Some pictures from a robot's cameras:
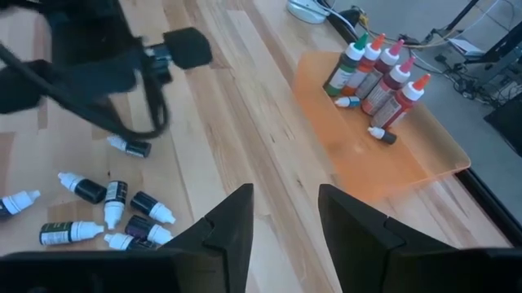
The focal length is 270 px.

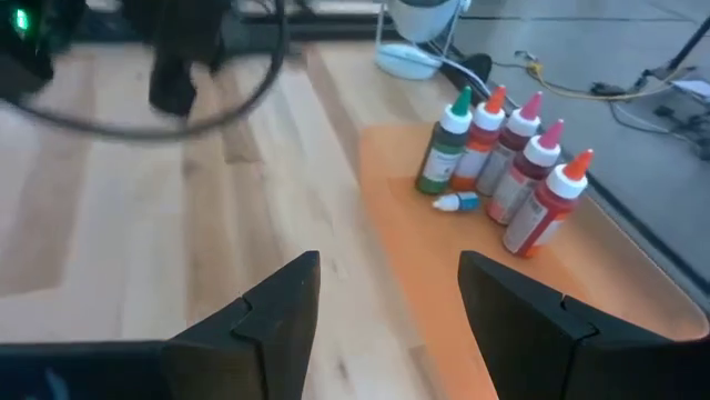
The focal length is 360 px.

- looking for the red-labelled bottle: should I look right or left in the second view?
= right
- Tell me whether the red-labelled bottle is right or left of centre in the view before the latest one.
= right
